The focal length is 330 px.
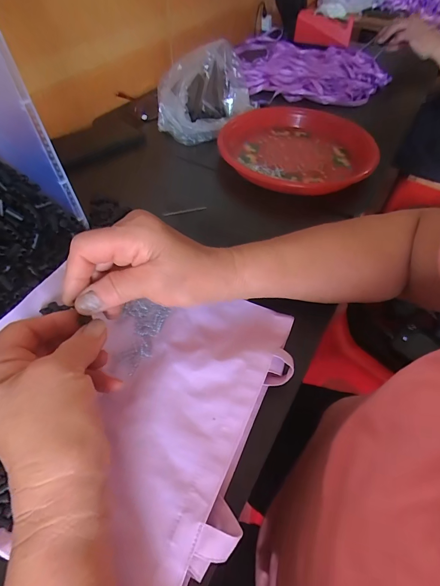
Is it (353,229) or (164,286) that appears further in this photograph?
(353,229)

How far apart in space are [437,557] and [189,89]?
23.71 inches

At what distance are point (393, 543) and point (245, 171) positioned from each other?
41.6 cm

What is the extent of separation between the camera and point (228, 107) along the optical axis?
551 mm

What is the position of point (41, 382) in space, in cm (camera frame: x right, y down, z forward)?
(-9.7, 4.8, 18.0)

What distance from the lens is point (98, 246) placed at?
8.79 inches

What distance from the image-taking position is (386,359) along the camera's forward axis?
61.1cm

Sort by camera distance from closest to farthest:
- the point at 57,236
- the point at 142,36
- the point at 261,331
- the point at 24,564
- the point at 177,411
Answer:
the point at 24,564, the point at 177,411, the point at 261,331, the point at 57,236, the point at 142,36

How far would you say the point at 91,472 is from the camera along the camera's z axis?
0.175m

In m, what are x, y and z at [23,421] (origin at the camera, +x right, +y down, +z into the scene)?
(-0.101, 0.066, 0.171)

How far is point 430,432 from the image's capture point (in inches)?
8.31

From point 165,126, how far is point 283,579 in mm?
592

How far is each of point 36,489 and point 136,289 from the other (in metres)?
0.126

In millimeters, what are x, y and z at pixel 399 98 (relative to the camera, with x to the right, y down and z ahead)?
(426, -463, 790)

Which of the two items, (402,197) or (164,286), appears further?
(402,197)

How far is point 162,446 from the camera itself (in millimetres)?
240

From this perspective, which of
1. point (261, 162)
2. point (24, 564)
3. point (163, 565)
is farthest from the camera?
point (261, 162)

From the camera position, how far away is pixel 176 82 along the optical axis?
50.4cm

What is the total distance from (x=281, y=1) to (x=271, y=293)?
89.2 centimetres

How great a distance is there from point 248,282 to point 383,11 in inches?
58.43

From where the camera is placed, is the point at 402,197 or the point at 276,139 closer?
the point at 276,139

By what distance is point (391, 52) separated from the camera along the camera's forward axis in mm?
800

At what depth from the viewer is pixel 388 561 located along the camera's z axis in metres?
0.187
